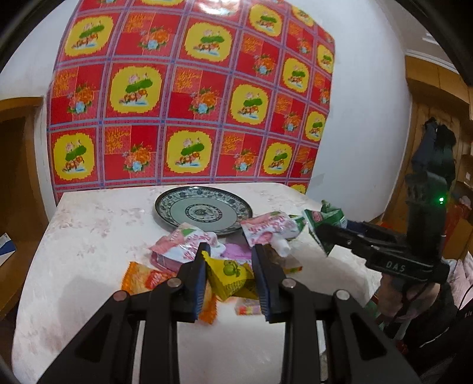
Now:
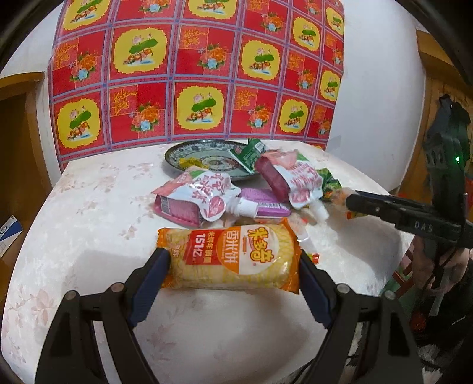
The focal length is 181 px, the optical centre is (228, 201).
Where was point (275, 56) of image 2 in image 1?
[264, 100]
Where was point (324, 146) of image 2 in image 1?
[306, 185]
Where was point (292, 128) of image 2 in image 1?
[276, 169]
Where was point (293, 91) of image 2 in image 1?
[279, 134]
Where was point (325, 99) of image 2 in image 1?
[309, 140]
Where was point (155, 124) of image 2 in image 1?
[146, 166]
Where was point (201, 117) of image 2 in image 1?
[189, 161]
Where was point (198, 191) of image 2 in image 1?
[189, 252]
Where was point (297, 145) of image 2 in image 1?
[278, 188]
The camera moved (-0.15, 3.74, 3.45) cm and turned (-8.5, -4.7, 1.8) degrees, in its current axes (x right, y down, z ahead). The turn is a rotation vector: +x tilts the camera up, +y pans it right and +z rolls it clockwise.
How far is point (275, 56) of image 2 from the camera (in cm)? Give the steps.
In image 1: (264, 100)
Lens distortion: too large to triangulate
Estimated depth ≈ 35.7 cm
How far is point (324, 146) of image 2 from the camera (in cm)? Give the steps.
In image 1: (306, 185)
Lens distortion: too large to triangulate
Estimated depth ≈ 62.8 cm
